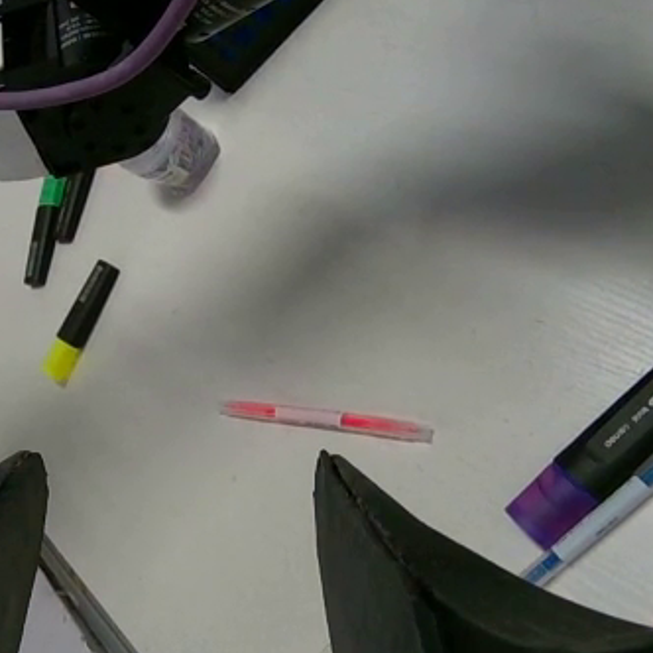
(1) Current distance from fingertips to the pink pen seen at (351, 421)?
Solution: 29.8 cm.
(2) Moving forward 20 cm along where it's aimed, does the hand stay short of the purple marker?
Solution: Nope.
(3) How far does the thin blue pen seen at (626, 500) sit from the gripper fingertips?
Solution: 25.9 cm.
